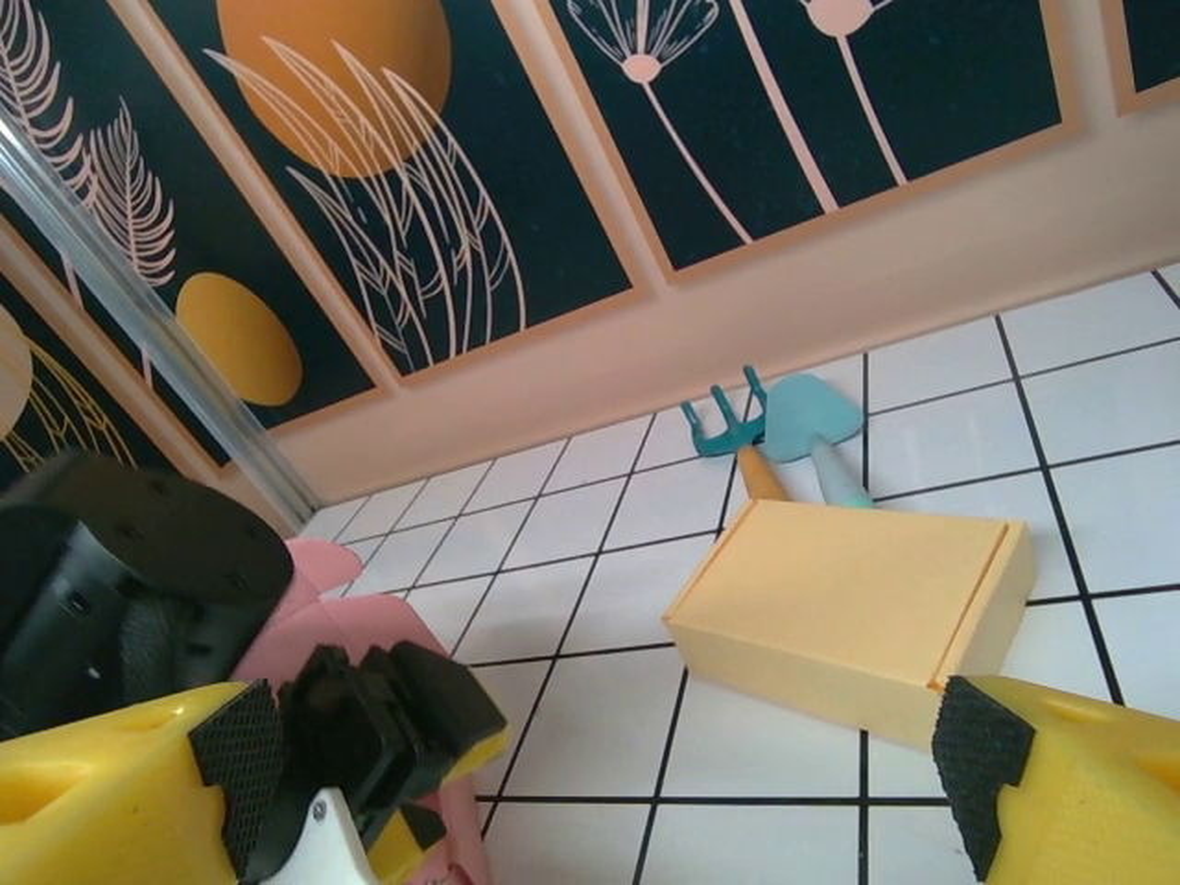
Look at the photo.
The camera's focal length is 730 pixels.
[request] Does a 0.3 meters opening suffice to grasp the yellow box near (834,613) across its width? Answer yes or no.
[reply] yes
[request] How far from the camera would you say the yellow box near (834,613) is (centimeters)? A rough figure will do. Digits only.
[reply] 34
